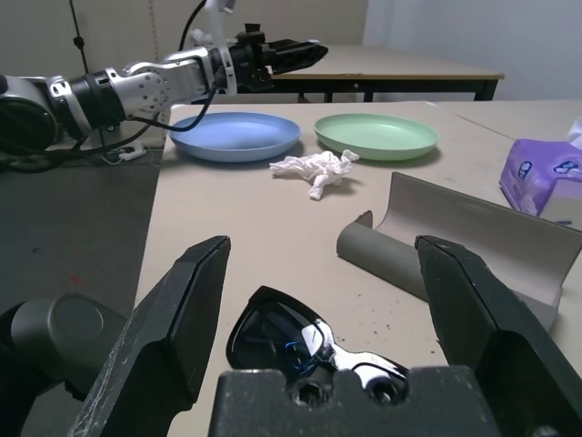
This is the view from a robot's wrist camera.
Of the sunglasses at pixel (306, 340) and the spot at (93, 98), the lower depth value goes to the sunglasses at pixel (306, 340).
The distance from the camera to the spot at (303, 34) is two hundred sixty centimetres.
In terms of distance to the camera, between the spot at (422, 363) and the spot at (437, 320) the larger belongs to the spot at (422, 363).
